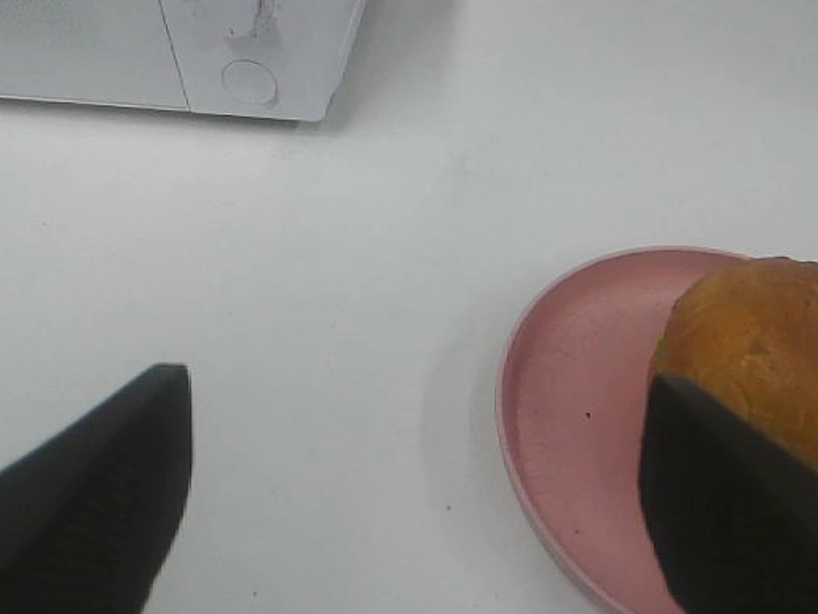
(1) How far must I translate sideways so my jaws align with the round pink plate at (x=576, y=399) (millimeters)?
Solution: right by 79
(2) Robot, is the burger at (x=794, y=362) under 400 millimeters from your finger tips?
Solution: Yes.
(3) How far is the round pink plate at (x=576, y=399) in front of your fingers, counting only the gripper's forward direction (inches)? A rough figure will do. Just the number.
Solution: 9
